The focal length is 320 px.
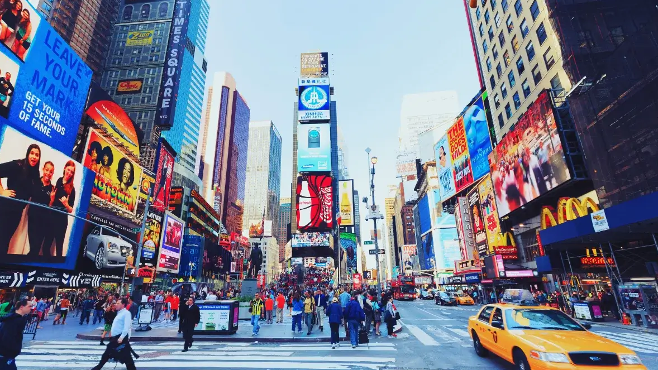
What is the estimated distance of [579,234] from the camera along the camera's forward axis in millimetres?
18251

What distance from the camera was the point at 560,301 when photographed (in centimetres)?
2383

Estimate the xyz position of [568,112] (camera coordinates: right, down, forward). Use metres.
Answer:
(21.29, -6.43, 28.90)

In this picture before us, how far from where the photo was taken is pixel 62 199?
2909 cm

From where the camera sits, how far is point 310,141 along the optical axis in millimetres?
64182

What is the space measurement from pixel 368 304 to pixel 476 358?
17.4 ft

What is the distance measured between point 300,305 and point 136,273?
10601mm

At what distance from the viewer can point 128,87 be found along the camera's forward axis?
71473 mm

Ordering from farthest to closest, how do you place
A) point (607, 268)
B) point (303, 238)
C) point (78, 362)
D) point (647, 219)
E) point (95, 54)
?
point (95, 54) → point (303, 238) → point (607, 268) → point (647, 219) → point (78, 362)

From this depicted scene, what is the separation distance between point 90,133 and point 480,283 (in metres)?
51.4

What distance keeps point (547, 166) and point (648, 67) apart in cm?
1097

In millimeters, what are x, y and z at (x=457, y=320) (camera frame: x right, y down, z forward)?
(8117, 8563, 20315)

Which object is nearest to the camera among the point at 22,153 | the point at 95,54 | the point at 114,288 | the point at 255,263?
the point at 22,153

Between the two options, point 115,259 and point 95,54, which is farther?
point 95,54

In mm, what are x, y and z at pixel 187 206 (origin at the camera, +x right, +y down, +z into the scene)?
(-31946, 4843, 71403)

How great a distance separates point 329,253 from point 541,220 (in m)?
40.2

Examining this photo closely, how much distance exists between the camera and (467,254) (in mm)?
56562

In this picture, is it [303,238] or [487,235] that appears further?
[303,238]

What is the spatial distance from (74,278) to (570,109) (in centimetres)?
4771

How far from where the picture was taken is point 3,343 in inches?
205

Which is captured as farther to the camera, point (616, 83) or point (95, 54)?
point (95, 54)

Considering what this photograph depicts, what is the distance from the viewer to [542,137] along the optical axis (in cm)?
2890

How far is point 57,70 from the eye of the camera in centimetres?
2952
